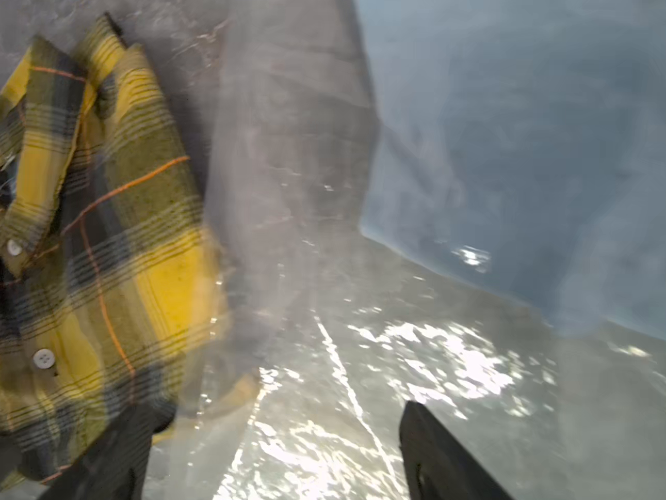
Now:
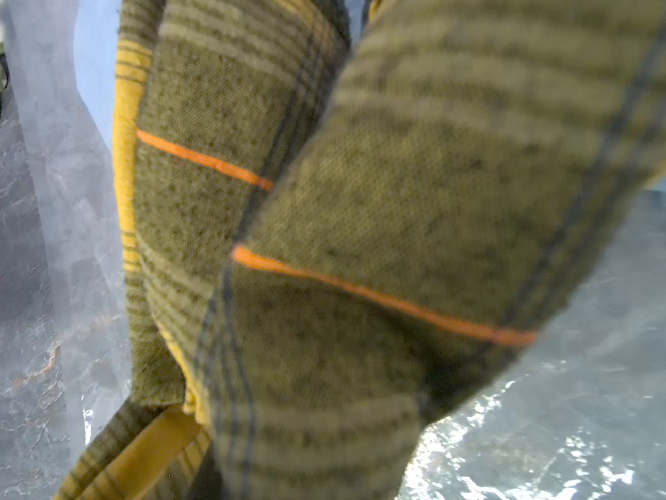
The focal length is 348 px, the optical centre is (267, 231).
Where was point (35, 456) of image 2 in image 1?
hidden
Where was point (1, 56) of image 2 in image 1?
out of view
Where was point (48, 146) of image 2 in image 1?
[219, 26]
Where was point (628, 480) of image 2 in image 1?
out of view
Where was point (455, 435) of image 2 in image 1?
out of view
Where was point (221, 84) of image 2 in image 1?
out of view
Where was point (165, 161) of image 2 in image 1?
moved
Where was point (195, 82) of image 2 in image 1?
out of view
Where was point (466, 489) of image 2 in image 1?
out of view
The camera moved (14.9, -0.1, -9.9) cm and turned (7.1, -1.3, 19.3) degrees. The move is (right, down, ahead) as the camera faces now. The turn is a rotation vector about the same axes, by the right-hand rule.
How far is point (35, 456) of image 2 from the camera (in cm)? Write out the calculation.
Same point in image 1: hidden, so can't triangulate
Depth by eye ~ 34.0 cm
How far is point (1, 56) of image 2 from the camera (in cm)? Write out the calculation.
Same point in image 1: out of view, so can't triangulate
Depth by eye ~ 35.0 cm
